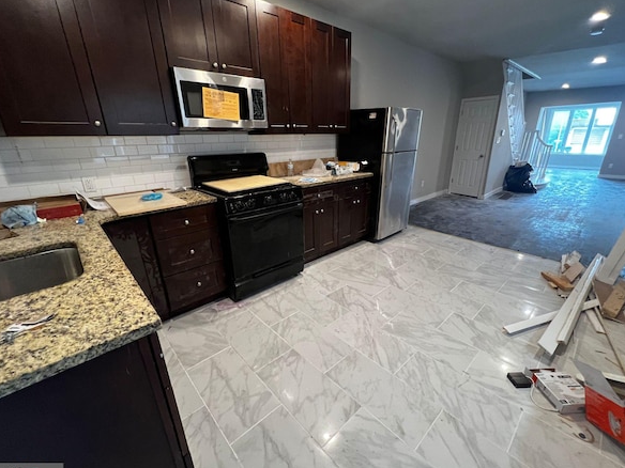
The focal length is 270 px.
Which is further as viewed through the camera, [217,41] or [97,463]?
[217,41]

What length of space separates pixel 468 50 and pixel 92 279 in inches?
228

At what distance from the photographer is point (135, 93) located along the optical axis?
6.16ft

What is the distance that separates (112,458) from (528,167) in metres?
7.75

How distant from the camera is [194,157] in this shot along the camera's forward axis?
7.90ft

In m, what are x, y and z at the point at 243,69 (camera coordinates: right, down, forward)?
(-0.57, -1.37, 2.27)

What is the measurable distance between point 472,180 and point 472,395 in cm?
522

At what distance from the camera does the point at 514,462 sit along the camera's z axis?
1.19 m

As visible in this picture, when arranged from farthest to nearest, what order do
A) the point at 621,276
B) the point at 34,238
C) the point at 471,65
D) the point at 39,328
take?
1. the point at 471,65
2. the point at 621,276
3. the point at 34,238
4. the point at 39,328

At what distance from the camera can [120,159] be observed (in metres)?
2.17

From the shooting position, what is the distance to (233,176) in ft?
8.78

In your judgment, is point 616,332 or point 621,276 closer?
point 616,332

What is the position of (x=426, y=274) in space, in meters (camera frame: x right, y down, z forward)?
(1.20, 0.42, 2.77)

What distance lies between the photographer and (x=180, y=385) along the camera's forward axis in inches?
64.5

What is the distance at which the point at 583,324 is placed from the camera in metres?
2.03

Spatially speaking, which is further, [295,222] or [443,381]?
[295,222]

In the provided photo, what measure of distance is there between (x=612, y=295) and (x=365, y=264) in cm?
211

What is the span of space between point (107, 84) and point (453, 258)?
3480 millimetres

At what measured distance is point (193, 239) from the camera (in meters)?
2.12

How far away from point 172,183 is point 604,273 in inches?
157

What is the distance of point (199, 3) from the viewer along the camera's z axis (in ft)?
6.49

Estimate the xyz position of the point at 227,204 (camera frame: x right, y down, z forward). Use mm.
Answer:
(-652, -226, 2113)

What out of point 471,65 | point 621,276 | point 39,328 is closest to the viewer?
point 39,328
